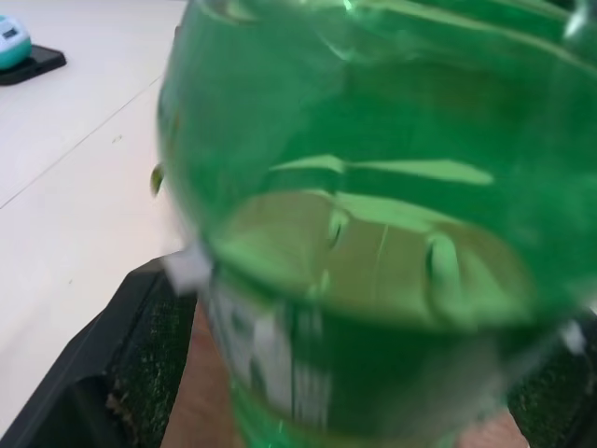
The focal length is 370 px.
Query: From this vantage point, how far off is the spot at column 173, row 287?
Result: Somewhere near 7.6 centimetres.
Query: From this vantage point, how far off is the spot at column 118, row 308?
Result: Somewhere near 6.6 centimetres.
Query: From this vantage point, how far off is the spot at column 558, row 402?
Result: Somewhere near 6.7 centimetres.
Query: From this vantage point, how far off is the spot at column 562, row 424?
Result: Somewhere near 6.7 centimetres.
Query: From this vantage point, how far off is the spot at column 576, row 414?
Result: Somewhere near 6.4 centimetres.
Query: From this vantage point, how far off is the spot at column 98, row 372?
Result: Somewhere near 5.7 centimetres.
